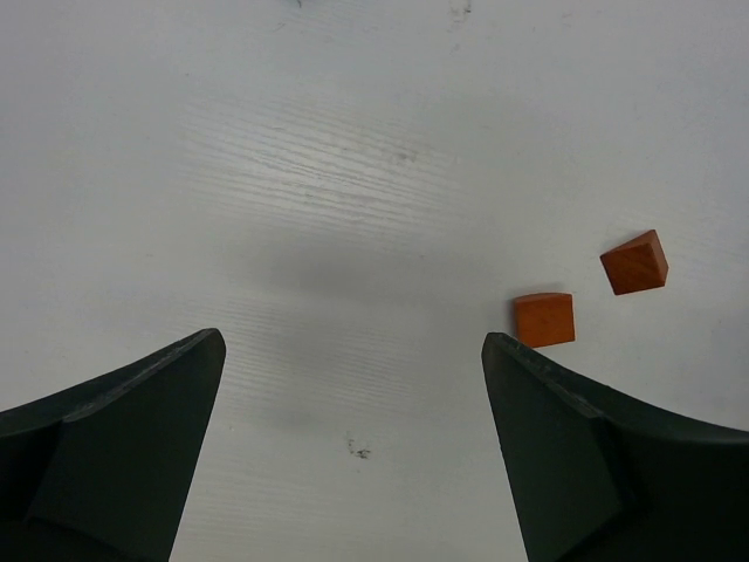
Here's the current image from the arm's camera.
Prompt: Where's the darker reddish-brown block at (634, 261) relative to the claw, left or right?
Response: Right.

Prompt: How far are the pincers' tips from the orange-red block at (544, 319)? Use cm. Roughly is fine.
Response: 17 cm.

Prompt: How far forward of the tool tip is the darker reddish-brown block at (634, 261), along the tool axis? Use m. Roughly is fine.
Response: 0.11 m.

